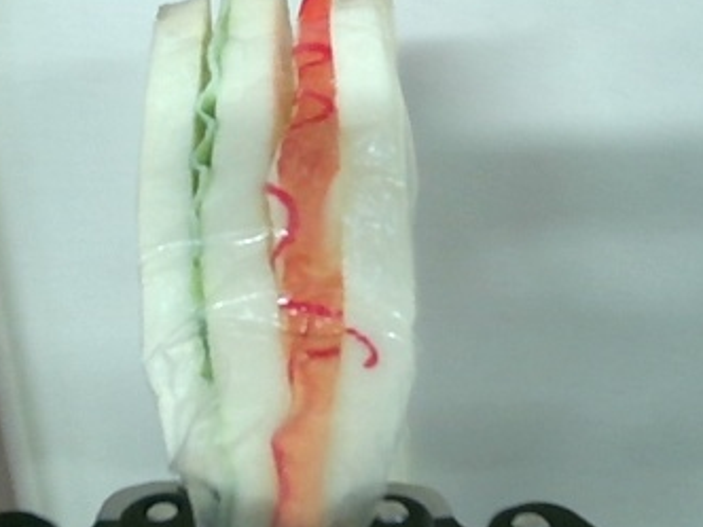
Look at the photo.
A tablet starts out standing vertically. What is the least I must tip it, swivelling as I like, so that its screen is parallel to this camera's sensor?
71 degrees
